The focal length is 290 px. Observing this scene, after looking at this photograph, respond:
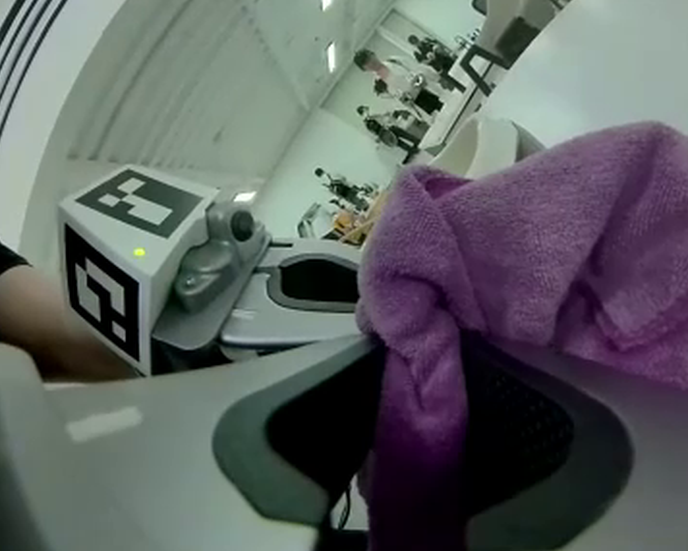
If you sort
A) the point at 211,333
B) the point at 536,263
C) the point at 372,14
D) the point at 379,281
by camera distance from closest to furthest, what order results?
1. the point at 536,263
2. the point at 379,281
3. the point at 211,333
4. the point at 372,14

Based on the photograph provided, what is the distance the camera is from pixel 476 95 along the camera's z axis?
126.2cm

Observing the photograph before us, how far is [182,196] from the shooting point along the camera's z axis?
0.167 m

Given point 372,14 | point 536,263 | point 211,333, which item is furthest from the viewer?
point 372,14

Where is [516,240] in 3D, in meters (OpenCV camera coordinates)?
(0.052, -0.009, 0.078)

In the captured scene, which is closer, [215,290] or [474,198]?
[474,198]

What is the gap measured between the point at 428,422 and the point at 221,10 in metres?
3.419

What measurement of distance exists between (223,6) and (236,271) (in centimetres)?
330.8

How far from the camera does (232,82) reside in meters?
3.225

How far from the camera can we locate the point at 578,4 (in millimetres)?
156

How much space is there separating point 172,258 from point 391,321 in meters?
0.108

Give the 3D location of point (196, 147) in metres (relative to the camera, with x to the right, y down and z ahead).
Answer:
(-2.010, -1.530, 3.573)

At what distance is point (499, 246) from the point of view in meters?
0.081

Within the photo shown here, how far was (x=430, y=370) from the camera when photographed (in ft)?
0.321

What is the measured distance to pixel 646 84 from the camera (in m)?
0.080

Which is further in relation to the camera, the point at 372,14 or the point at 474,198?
the point at 372,14

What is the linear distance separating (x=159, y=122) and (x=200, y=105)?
629 mm

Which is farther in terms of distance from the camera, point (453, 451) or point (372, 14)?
point (372, 14)

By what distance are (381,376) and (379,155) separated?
4796 mm

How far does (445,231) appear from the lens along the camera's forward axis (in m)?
0.086

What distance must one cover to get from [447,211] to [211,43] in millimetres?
3486

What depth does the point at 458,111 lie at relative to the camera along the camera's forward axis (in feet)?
4.270

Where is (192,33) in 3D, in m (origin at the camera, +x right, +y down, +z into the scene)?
(-1.544, -2.017, 2.059)
